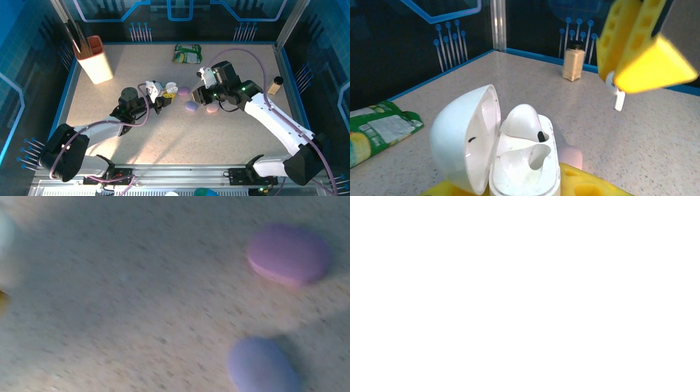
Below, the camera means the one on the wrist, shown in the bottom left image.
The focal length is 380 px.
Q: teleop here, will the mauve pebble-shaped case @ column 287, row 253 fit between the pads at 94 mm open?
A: Yes.
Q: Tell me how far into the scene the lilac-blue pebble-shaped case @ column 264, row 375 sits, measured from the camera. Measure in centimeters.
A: In this image, the depth of the lilac-blue pebble-shaped case @ column 264, row 375 is roughly 26 cm.
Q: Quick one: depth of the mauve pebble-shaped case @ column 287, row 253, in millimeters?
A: The range from the camera to the mauve pebble-shaped case @ column 287, row 253 is 282 mm.
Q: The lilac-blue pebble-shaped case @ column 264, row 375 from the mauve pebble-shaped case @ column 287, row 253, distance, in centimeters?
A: The actual distance between the lilac-blue pebble-shaped case @ column 264, row 375 and the mauve pebble-shaped case @ column 287, row 253 is close to 9 cm.
